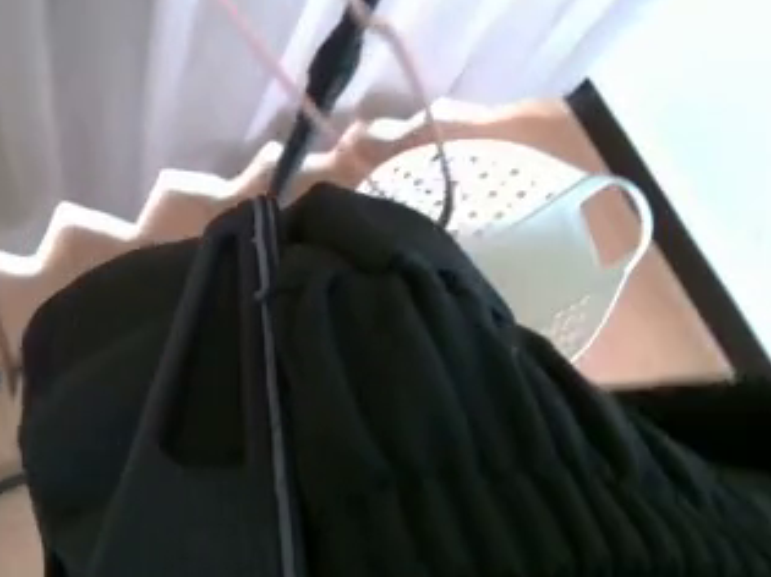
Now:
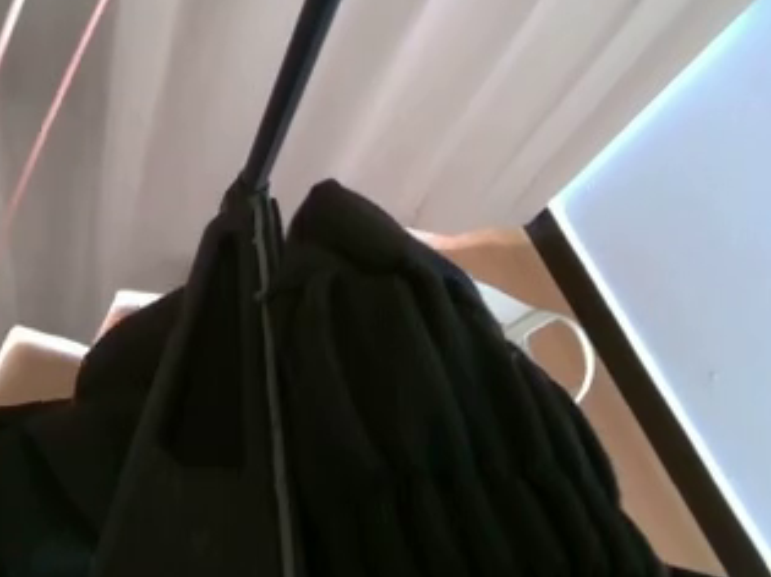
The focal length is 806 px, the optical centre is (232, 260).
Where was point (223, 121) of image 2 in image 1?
out of view
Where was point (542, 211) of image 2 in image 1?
[582, 81]
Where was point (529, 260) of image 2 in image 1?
[572, 130]
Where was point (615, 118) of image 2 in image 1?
out of view
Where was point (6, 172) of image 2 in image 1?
[56, 56]
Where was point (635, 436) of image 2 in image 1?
[678, 294]
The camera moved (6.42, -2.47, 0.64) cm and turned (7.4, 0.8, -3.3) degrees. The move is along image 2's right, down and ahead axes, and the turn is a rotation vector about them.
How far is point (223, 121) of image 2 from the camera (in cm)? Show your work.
In image 1: out of view, so can't triangulate
Depth: about 104.8 cm
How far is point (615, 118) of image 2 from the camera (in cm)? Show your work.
In image 1: out of view, so can't triangulate
Depth: about 144.3 cm
